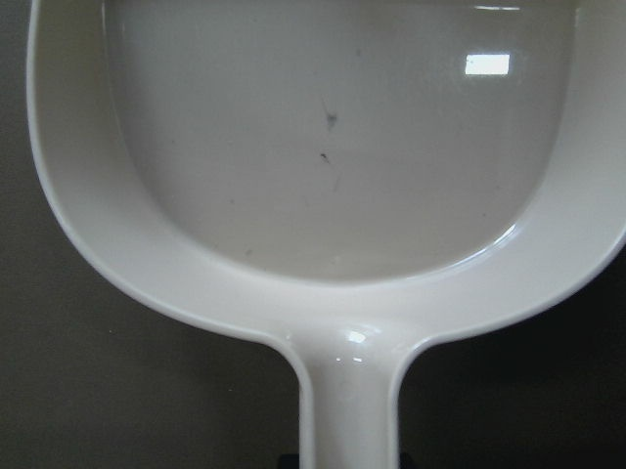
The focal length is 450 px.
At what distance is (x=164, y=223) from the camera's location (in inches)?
7.09

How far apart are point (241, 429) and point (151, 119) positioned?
13.8cm

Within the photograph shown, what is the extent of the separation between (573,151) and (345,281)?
0.106 meters

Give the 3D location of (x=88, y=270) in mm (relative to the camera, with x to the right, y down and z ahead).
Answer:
(-98, 15, 199)

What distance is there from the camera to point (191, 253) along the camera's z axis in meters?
0.179

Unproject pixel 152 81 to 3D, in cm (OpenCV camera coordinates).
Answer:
(-6.5, -6.2, 18.2)

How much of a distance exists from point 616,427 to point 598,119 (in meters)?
0.141

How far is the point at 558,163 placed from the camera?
0.616ft

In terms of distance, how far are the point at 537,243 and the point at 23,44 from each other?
0.233 metres

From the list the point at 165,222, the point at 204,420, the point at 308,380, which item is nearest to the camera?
the point at 308,380

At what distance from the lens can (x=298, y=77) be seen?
188 mm

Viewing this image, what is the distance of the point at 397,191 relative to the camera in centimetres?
18.9

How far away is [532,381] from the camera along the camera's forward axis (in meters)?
0.208

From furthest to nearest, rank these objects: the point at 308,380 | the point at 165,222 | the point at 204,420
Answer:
1. the point at 204,420
2. the point at 165,222
3. the point at 308,380

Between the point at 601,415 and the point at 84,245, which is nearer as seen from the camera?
the point at 84,245

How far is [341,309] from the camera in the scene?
0.169 m

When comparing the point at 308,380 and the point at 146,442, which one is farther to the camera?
the point at 146,442

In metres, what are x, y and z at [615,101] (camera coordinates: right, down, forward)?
(0.117, -0.053, 0.175)

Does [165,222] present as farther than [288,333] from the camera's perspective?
Yes

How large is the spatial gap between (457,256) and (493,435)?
87mm

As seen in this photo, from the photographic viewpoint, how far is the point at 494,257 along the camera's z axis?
0.611 ft

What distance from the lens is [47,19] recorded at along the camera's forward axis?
0.534 ft

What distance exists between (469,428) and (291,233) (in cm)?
12.1
